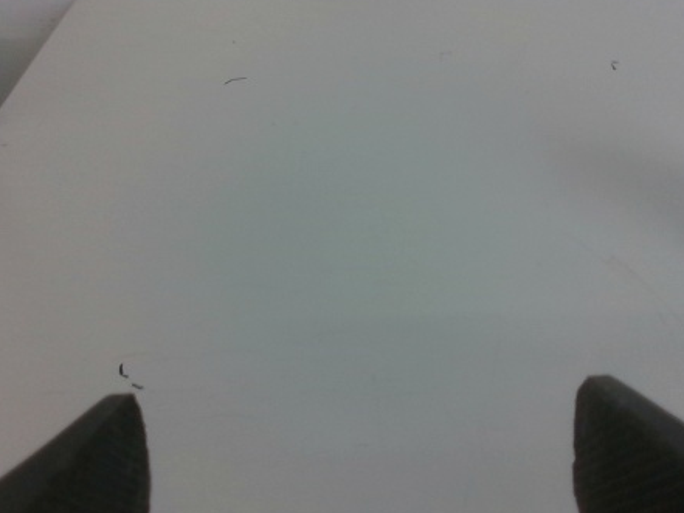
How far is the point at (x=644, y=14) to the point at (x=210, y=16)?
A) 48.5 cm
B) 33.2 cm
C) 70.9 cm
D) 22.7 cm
B
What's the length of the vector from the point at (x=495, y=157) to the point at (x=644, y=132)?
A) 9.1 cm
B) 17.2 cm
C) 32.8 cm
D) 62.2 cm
A
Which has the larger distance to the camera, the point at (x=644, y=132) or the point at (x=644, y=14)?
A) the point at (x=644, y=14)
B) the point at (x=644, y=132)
A
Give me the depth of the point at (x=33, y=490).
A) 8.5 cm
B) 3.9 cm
A
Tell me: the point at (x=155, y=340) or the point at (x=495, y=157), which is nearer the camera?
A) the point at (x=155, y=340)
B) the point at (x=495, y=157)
A
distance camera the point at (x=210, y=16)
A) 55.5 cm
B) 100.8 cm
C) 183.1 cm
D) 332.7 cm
A
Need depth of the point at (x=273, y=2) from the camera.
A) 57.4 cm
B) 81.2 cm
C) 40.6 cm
A
